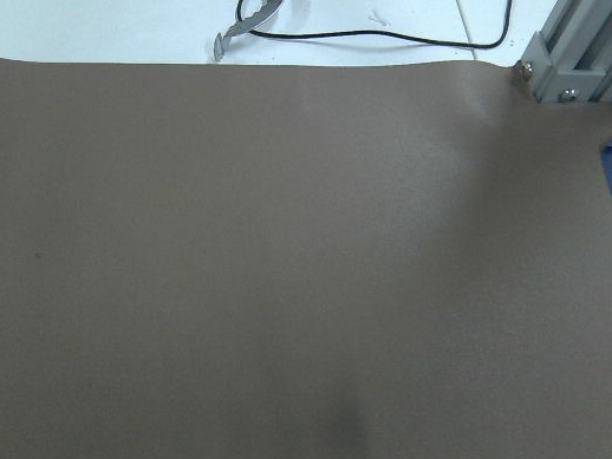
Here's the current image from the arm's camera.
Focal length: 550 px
Input: Is it the surface at (590,27) or the surface at (14,326) that's farther from the camera?
Output: the surface at (590,27)
Input: Is it the surface at (471,144) or the surface at (95,54) that's farther from the camera?
Output: the surface at (95,54)
Input: From where this photo was taken, how far away is the surface at (108,208)?
Output: 25.2 centimeters
Input: At what distance from the camera does the surface at (359,354) appear?
Output: 22.7 centimeters
